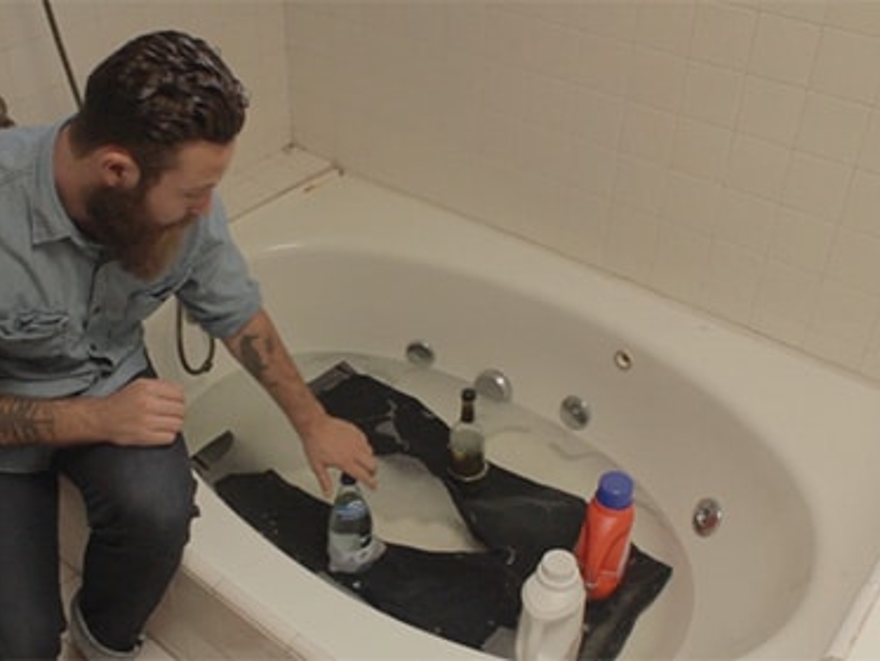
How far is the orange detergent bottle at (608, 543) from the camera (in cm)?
152.3
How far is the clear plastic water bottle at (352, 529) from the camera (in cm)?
162.2
